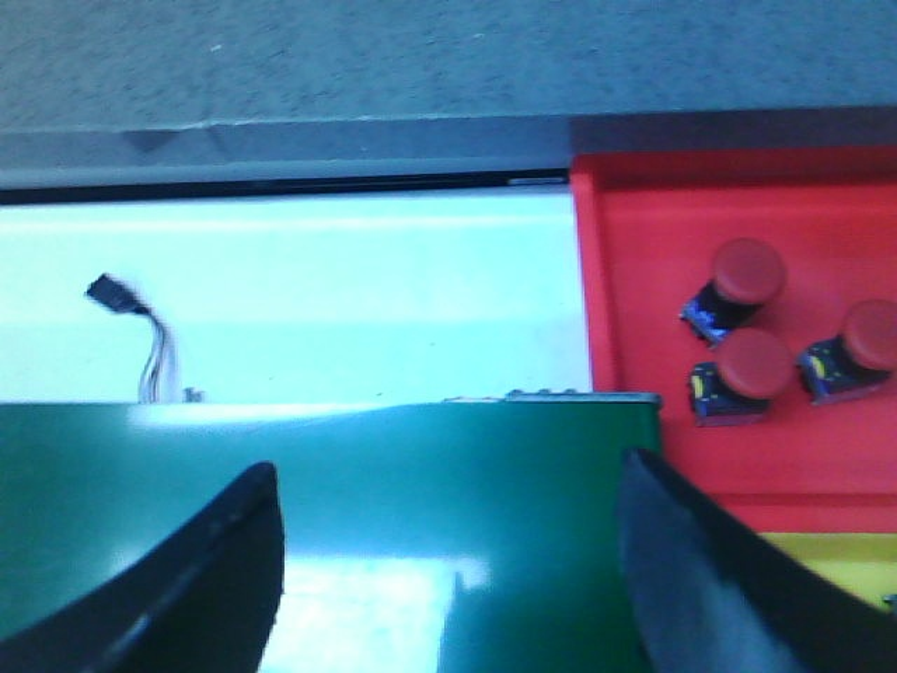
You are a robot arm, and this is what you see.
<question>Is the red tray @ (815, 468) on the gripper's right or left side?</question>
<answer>right</answer>
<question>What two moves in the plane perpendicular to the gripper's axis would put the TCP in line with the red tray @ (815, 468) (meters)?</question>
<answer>0.204 metres to the right, 0.142 metres down</answer>
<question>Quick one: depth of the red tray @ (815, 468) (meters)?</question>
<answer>0.386 metres</answer>
